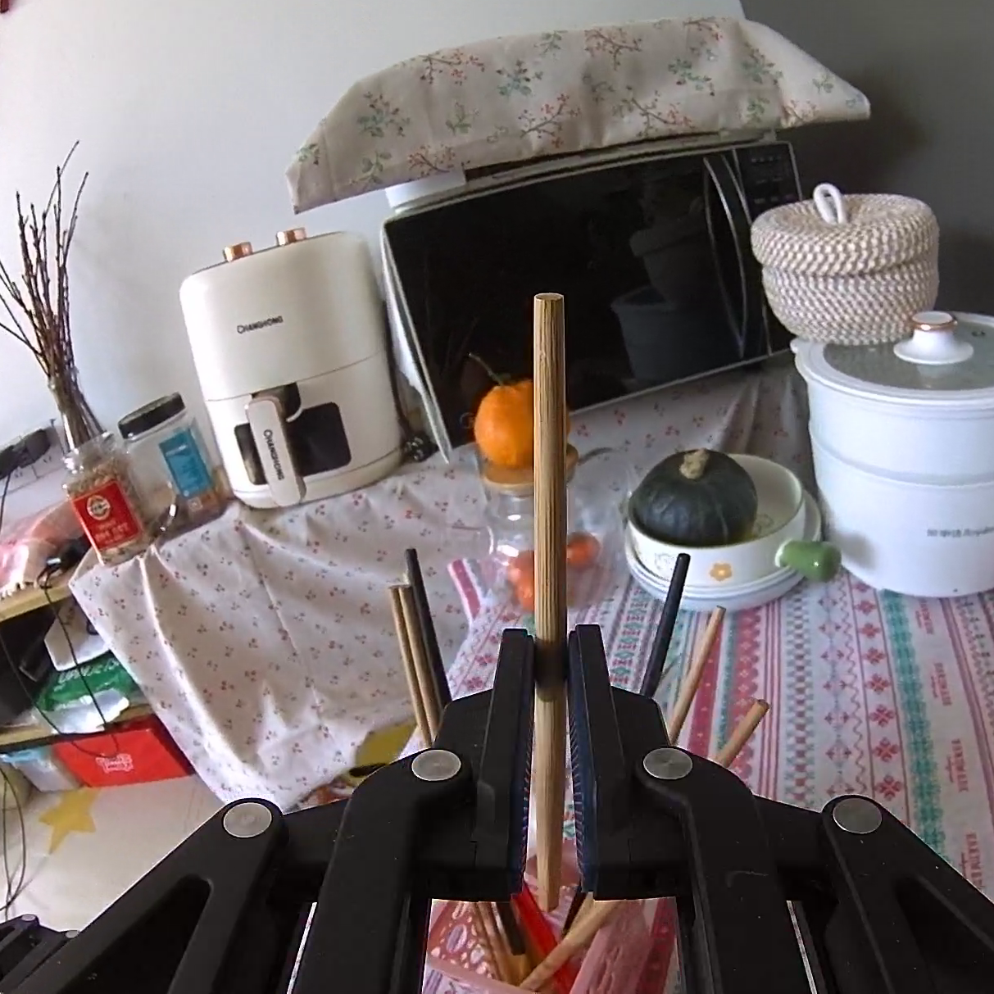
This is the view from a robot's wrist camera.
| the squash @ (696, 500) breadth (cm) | 10.5 |
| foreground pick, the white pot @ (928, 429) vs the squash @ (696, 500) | white pot |
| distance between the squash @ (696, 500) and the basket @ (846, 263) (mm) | 221 |
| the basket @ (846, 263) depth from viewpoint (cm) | 39.8 |
